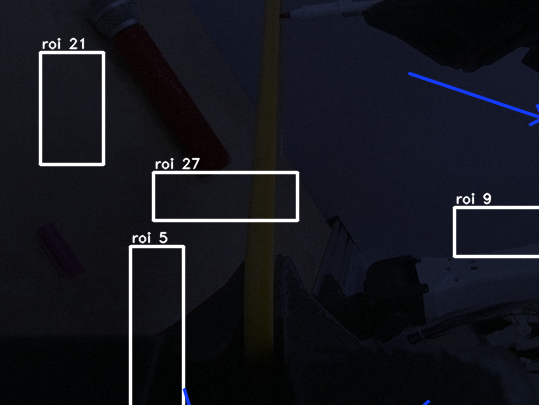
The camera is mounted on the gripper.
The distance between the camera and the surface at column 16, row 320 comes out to 25.3 centimetres.
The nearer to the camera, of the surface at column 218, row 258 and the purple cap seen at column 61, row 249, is the purple cap seen at column 61, row 249.
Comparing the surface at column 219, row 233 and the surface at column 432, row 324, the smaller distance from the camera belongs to the surface at column 219, row 233.
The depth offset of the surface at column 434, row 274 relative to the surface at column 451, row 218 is -26.4 centimetres.
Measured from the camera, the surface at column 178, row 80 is 46.2 centimetres away.
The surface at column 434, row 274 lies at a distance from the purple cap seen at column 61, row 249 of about 40.4 centimetres.
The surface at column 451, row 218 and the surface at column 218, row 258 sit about 50.8 centimetres from each other.
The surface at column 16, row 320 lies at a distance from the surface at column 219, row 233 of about 23.7 centimetres.
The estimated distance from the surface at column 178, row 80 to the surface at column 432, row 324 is 64.0 centimetres.
